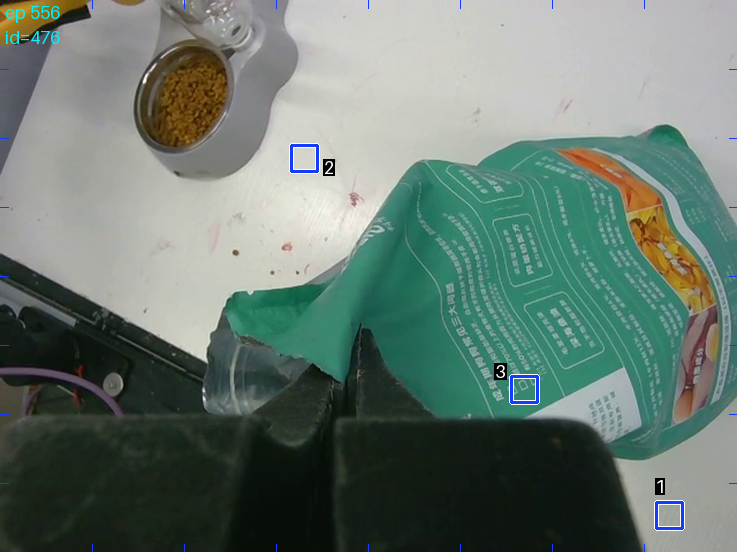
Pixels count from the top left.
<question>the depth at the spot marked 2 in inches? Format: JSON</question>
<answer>{"result_in": 20.1}</answer>
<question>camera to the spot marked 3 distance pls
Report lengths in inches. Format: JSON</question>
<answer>{"result_in": 6.9}</answer>
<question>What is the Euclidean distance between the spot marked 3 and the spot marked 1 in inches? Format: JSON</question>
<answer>{"result_in": 12.4}</answer>
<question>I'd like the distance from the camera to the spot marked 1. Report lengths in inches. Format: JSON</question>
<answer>{"result_in": 14.7}</answer>
